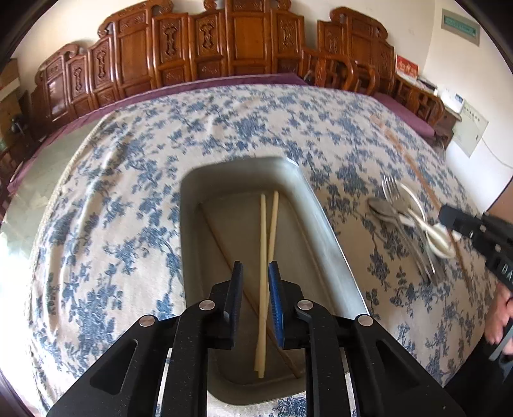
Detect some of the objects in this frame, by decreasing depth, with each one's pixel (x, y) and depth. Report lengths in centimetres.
1. wooden armchair: [317, 68]; 79.1 cm
2. silver metal spoon: [382, 209]; 23.4 cm
3. gray metal tray: [220, 210]; 22.7 cm
4. light wooden chopstick: [216, 235]; 20.9 cm
5. light wooden chopstick: [260, 352]; 14.2 cm

